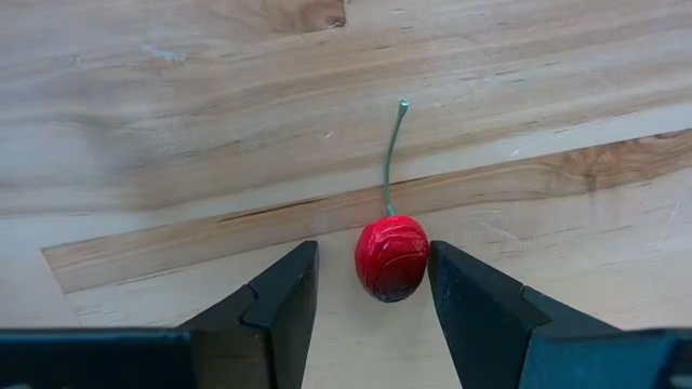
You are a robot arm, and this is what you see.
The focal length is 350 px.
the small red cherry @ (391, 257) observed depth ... 10.0 centimeters.
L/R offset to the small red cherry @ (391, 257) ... Right by 0.2 centimeters.
